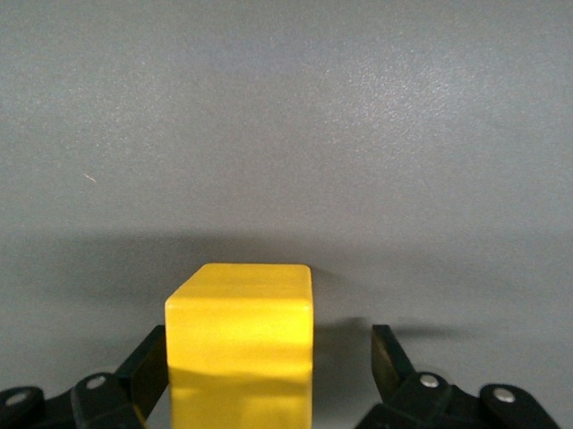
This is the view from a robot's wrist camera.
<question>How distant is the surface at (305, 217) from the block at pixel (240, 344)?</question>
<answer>6.8 cm</answer>
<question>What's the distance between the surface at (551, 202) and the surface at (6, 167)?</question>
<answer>25.2 cm</answer>
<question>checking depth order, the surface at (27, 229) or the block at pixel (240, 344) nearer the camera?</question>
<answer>The block at pixel (240, 344)</answer>
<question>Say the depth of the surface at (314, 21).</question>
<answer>15.1 cm</answer>
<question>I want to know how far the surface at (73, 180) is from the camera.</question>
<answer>16.0 cm</answer>
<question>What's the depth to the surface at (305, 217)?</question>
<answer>16.0 cm</answer>
